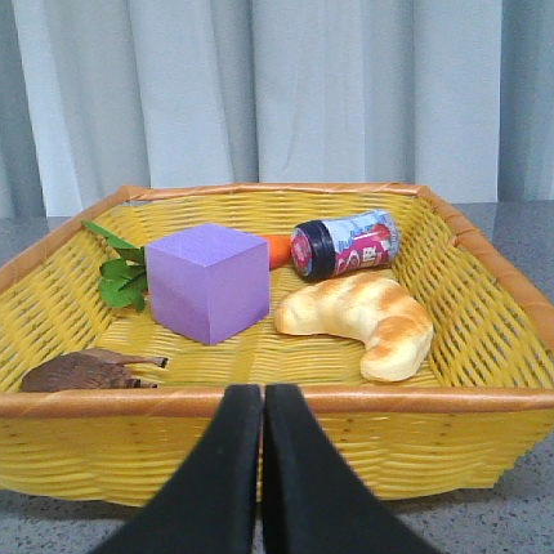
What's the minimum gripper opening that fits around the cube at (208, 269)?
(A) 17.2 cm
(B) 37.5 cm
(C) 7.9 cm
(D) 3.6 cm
C

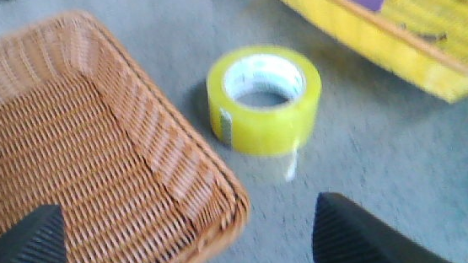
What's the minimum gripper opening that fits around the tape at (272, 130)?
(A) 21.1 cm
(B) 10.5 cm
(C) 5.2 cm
B

